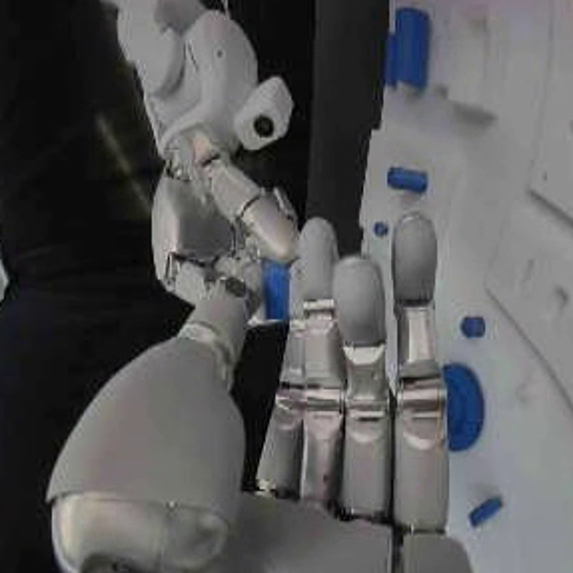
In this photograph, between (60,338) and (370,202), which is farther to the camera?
(60,338)

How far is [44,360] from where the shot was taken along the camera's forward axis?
2.469 ft

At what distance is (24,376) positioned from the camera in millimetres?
677

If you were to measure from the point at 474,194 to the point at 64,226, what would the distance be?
1.497 meters

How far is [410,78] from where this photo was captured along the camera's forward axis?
0.694 feet

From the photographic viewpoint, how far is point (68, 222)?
1.039 metres

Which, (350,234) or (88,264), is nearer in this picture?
(350,234)

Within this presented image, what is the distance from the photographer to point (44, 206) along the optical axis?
0.952m

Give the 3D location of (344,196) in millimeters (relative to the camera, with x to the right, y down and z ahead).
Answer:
(98, -122, 449)

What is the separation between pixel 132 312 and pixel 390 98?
1104 mm

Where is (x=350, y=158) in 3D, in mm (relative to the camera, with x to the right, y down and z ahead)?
(102, -161, 411)

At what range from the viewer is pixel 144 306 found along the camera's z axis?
1.072 metres

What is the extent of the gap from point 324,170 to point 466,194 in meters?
0.375

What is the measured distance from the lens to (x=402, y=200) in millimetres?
258

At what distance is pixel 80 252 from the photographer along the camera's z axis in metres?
1.126

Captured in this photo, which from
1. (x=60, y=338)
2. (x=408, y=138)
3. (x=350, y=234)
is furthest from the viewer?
(x=60, y=338)

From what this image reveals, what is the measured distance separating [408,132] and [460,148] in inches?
2.88

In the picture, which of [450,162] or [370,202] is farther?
[370,202]

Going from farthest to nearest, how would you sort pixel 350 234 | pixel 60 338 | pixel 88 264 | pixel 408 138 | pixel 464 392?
pixel 88 264
pixel 60 338
pixel 350 234
pixel 408 138
pixel 464 392

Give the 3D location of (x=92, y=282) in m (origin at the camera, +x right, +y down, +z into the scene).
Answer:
(-0.960, -0.047, 1.135)

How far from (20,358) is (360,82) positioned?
4.243 feet

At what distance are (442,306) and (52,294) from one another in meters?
1.516

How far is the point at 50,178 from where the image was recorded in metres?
0.914
